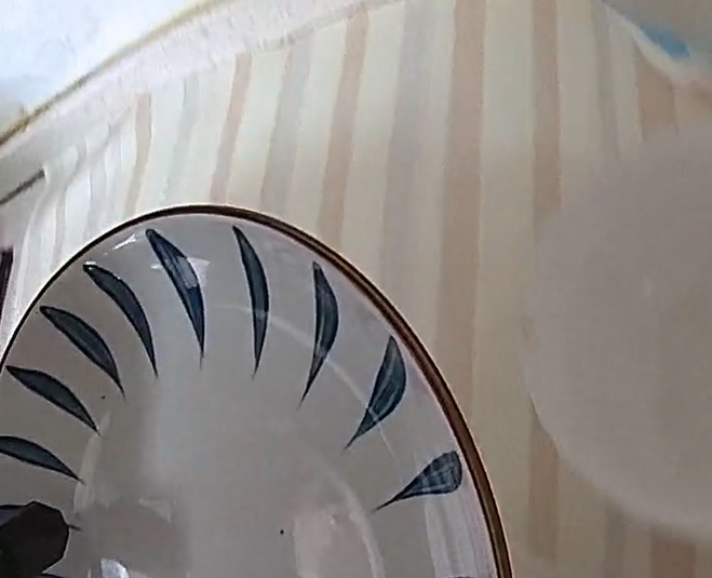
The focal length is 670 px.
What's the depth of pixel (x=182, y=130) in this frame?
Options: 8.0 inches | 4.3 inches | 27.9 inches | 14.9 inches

14.9 inches

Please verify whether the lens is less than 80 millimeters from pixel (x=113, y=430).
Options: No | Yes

No

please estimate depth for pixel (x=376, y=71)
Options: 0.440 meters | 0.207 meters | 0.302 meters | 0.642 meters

0.302 meters

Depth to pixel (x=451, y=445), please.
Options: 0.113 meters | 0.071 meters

0.113 meters

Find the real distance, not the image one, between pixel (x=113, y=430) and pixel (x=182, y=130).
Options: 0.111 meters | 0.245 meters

0.245 meters

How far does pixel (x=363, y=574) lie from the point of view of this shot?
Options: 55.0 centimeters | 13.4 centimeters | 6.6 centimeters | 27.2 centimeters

13.4 centimeters

